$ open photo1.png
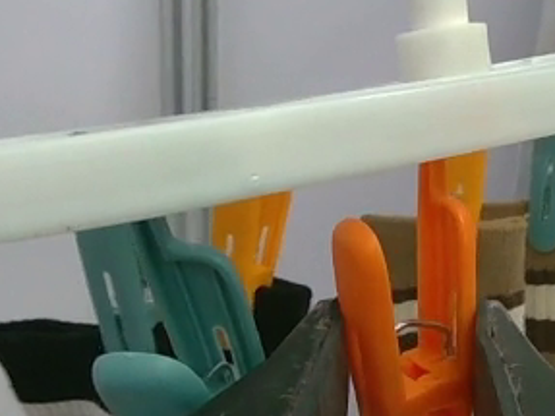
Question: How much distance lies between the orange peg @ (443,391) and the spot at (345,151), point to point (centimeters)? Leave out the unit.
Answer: 5.1

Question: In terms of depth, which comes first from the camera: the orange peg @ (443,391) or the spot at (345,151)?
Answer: spot at (345,151)

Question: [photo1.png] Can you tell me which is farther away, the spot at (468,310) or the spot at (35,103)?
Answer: spot at (35,103)

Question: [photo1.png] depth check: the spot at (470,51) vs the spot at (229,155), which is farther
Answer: spot at (470,51)

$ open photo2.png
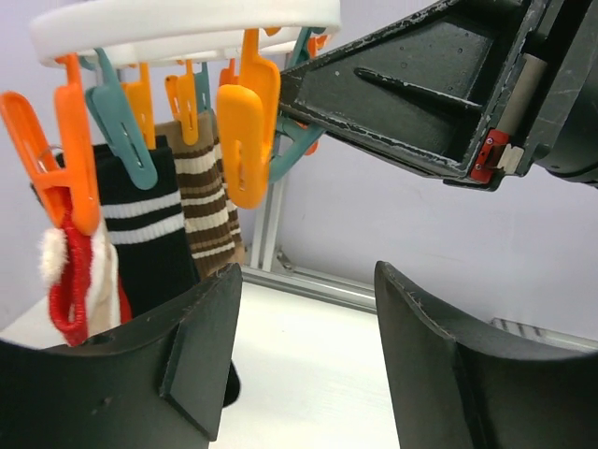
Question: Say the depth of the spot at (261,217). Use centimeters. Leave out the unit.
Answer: 60.4

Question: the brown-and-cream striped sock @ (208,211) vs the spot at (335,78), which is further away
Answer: brown-and-cream striped sock @ (208,211)

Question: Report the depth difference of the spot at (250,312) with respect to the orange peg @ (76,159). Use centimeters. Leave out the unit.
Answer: 45.4

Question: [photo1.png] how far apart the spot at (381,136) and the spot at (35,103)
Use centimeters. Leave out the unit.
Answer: 43.1

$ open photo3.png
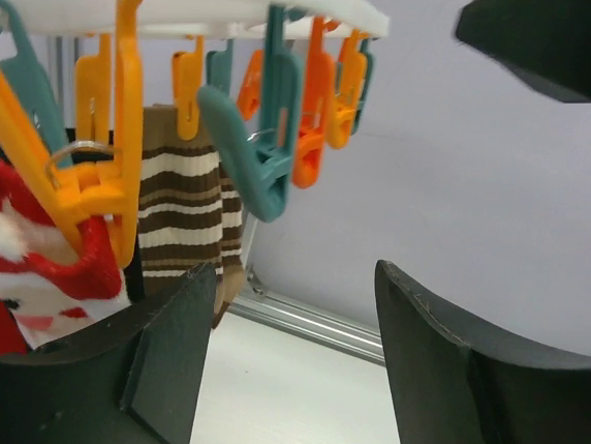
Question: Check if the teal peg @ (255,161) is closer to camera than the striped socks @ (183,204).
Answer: yes

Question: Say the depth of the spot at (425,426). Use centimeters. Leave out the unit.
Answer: 9.1

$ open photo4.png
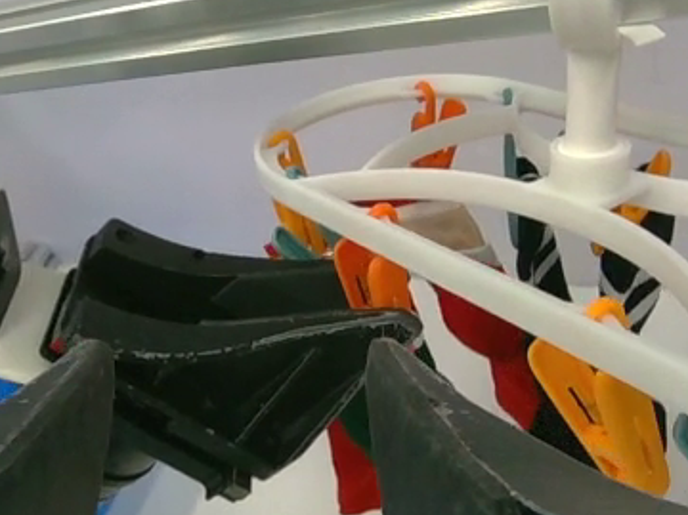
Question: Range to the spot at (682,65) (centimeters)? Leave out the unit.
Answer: 56.4

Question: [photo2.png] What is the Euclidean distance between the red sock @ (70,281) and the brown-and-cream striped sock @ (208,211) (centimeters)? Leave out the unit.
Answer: 21.6

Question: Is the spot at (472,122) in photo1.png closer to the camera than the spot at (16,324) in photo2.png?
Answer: yes

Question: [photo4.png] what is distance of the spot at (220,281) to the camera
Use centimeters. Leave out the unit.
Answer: 29.0

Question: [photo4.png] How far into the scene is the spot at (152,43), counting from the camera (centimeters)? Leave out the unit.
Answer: 27.6

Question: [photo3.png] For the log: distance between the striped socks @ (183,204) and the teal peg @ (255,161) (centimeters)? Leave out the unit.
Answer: 20.8

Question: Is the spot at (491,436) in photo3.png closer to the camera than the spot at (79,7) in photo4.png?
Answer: yes

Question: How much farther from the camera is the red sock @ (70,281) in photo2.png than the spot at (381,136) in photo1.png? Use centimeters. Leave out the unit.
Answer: 4.1

